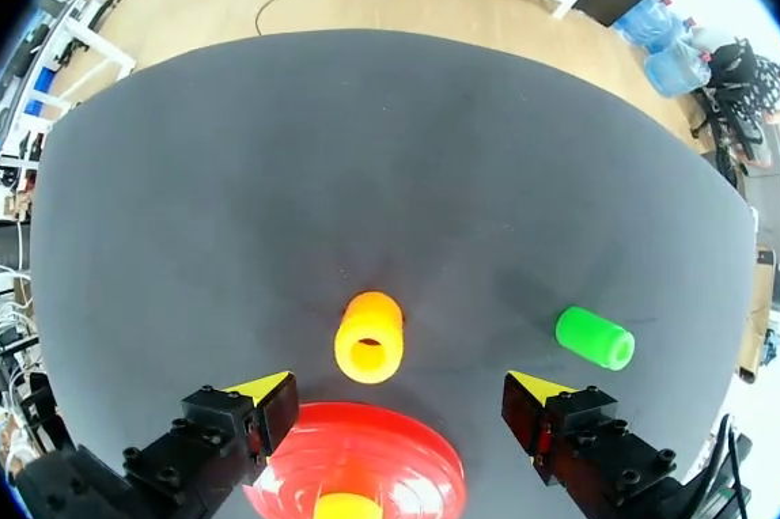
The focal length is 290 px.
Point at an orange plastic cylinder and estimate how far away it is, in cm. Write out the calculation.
Position in the image: (367, 345)
Endpoints: (336, 338), (402, 338)
Size in pixels = 402 − 336 = 66 px
Physical size ≈ 2.6 cm
Depth = focal length × physical size / size in pixels = 290 × 2.6 / 66 = 11.4 cm
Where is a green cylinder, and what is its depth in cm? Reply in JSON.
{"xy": [604, 343], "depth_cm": 12.7}
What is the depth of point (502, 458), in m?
0.18
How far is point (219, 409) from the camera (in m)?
0.06
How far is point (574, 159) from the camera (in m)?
0.16
